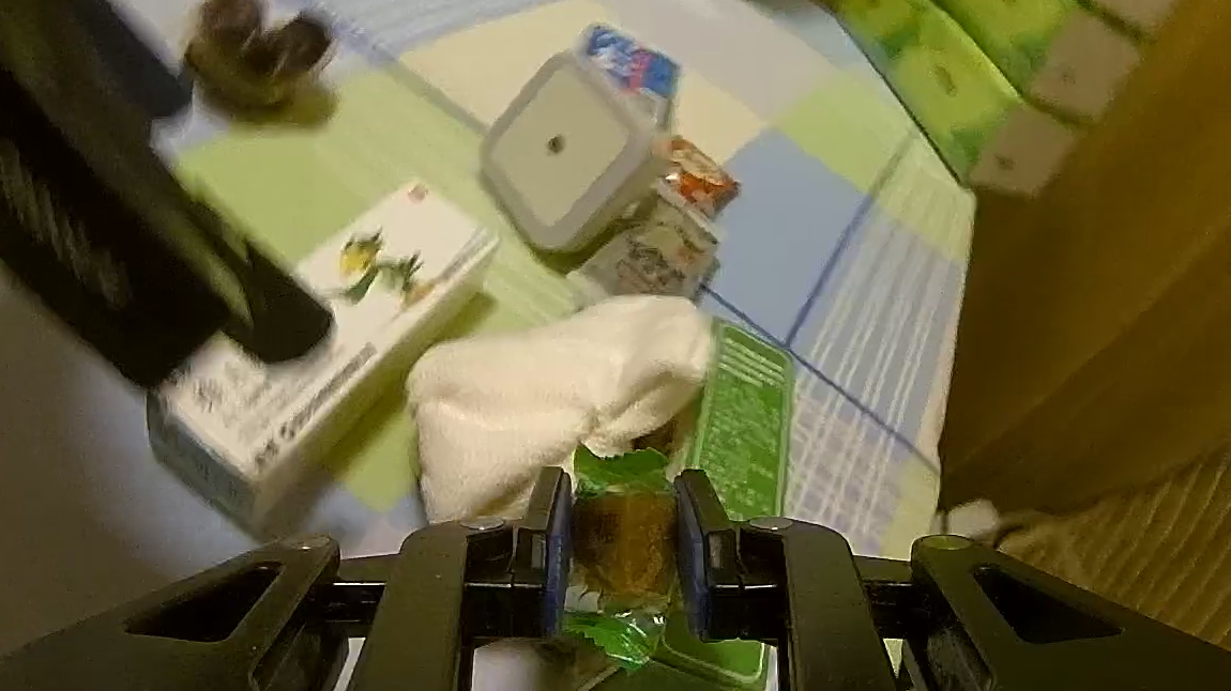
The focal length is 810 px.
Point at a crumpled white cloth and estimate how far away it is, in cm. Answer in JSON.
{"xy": [555, 387], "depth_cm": 18.1}
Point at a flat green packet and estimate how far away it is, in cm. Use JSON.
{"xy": [747, 414], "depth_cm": 20.4}
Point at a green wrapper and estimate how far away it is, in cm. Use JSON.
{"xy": [624, 537], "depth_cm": 12.0}
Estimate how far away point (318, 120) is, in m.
0.297
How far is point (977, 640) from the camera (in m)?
0.066
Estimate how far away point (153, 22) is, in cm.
29.1
